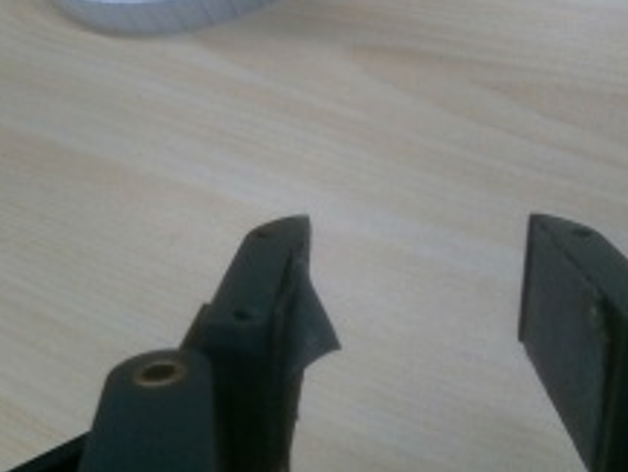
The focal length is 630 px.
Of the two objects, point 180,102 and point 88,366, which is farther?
point 180,102

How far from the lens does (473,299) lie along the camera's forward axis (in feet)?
0.542

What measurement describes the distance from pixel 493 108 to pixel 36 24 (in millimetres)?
189

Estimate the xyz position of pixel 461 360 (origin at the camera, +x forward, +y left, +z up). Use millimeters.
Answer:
(160, -38, -32)

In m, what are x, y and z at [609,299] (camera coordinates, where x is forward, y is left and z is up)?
(0.073, -0.035, -0.008)

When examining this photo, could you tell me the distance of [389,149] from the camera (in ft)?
0.628

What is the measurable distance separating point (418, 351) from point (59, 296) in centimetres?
11.2

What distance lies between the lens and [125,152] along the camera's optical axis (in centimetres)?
21.8

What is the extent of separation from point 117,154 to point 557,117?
144 mm

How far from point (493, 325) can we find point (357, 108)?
8.2cm

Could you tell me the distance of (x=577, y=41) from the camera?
0.621 feet

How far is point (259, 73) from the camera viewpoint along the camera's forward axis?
8.57 inches

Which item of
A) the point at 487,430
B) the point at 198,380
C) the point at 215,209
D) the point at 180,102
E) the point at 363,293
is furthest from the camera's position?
the point at 180,102

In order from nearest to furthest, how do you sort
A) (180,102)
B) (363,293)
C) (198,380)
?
1. (198,380)
2. (363,293)
3. (180,102)

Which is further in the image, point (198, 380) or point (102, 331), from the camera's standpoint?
point (102, 331)

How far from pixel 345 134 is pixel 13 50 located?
0.149m

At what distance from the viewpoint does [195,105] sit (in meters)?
0.219

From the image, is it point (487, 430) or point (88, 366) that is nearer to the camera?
point (487, 430)

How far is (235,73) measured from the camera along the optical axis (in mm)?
220

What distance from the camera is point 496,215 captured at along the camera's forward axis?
0.568 feet

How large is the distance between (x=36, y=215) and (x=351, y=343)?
0.387 ft

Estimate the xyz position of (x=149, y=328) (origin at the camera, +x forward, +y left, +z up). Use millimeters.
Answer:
(187, 47, -27)

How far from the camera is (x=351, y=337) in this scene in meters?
0.170
